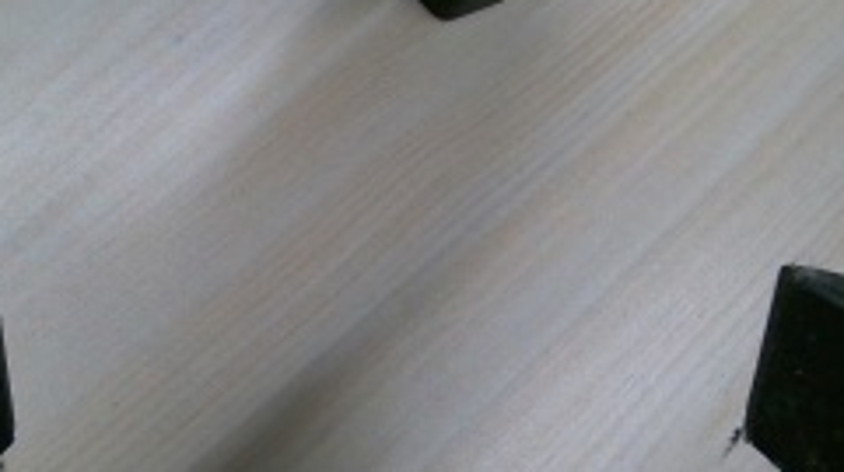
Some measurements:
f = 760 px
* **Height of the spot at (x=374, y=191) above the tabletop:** 0.000 m
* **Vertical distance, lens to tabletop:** 0.160 m
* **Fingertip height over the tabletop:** 0.053 m
